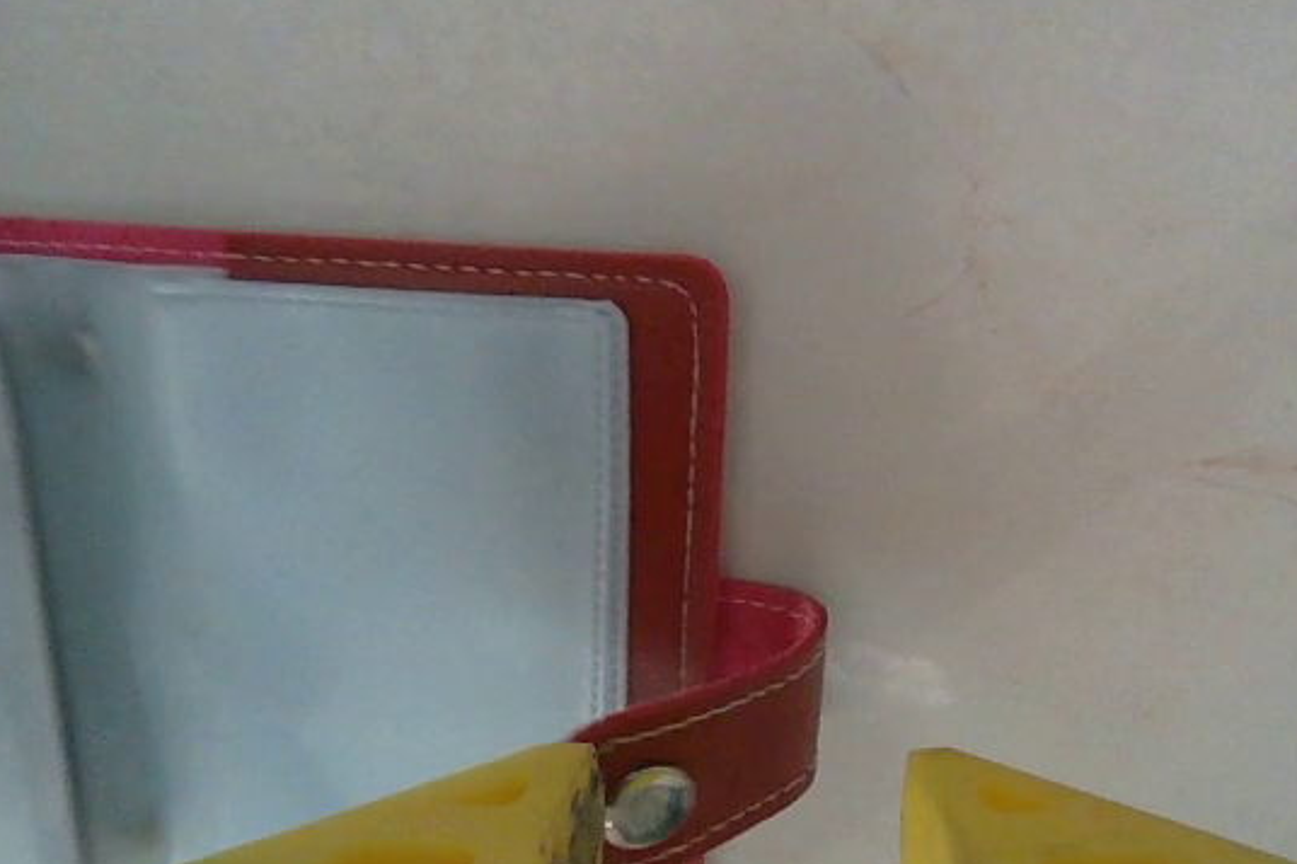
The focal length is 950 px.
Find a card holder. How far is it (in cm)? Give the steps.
Location: (376, 499)
Edges: (43, 585), (821, 629)
Apparent size = sqrt((821 - 43)**2 + (629 - 585)**2) = 779 px
True size ~ 10.1 cm
Depth = focal length * true size / apparent size = 950 * 10.1 / 779 = 12.3 cm
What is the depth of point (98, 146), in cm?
11.2
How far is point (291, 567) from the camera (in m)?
0.12
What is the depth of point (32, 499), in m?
0.12
